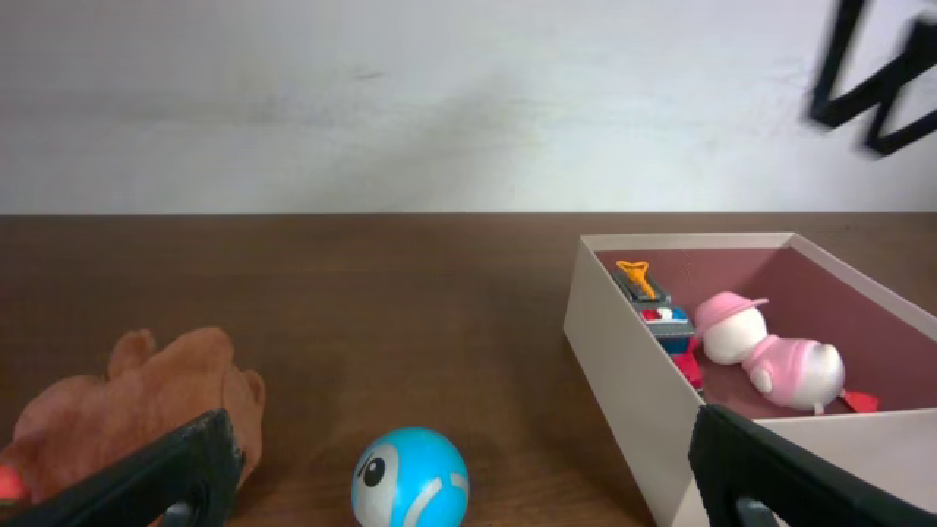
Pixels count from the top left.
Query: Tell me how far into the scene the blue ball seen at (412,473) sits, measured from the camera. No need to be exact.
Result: Roughly 220 millimeters from the viewpoint.
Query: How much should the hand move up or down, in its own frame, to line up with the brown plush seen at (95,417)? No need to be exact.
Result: It's 91 millimeters down in the gripper's frame.
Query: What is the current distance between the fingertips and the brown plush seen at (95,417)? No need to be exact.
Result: It's 221 millimeters.
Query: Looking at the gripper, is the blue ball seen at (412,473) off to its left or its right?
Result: Left, no doubt.
